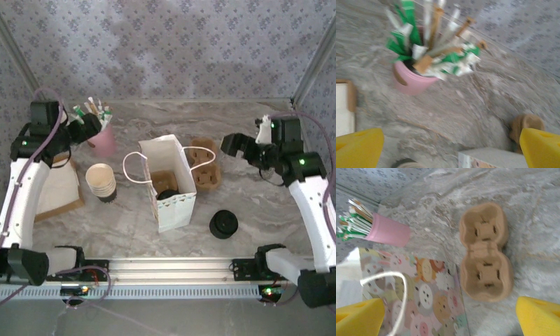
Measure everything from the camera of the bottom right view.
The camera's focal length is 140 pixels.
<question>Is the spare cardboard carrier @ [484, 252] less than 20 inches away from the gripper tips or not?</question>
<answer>Yes</answer>
